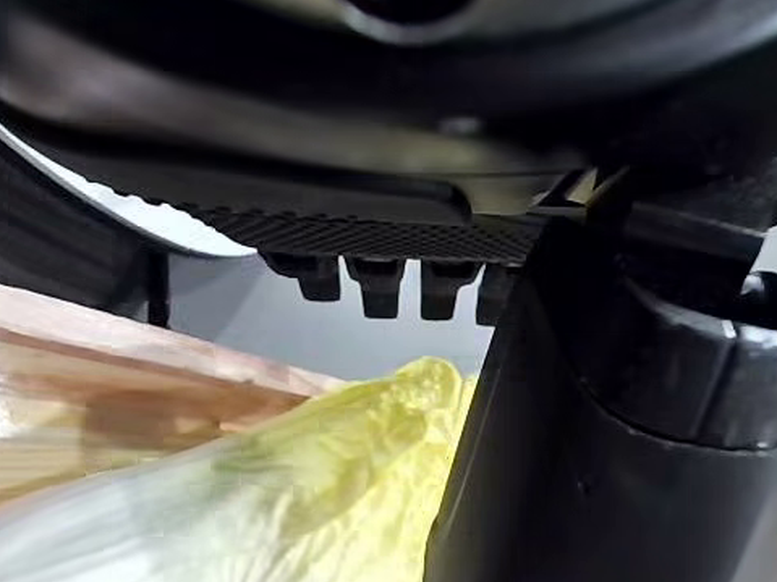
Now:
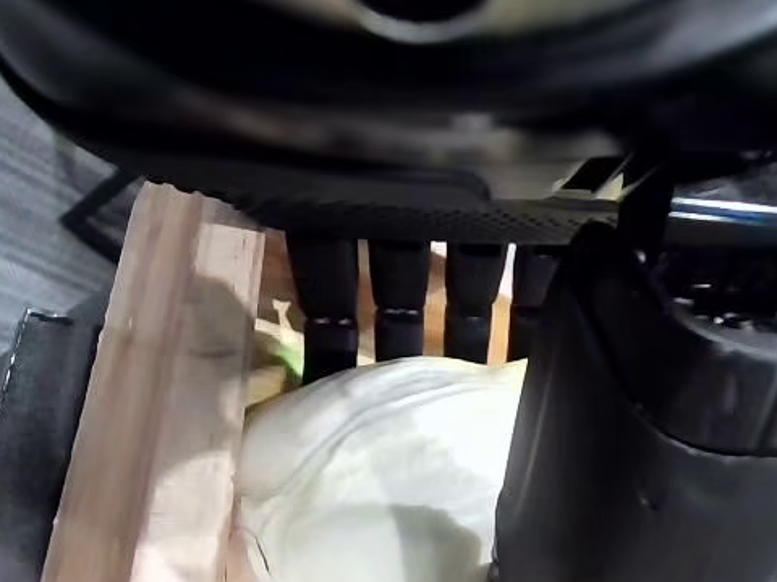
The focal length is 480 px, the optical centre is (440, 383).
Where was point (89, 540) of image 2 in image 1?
out of view
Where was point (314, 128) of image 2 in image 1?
on the gripper
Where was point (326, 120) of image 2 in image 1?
on the gripper
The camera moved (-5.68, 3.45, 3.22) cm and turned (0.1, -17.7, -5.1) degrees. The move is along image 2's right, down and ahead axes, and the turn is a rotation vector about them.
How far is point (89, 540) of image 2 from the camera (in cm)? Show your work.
In image 1: out of view, so can't triangulate
Depth by eye ≈ 9.3 cm
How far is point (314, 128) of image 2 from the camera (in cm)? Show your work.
In image 1: it moves with the camera, so can't triangulate
Depth by eye ≈ 4.4 cm
